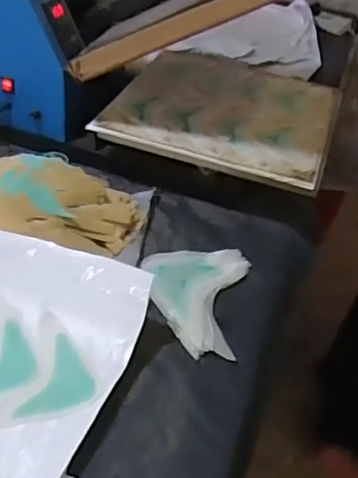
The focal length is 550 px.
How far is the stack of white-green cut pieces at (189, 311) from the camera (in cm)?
79.4
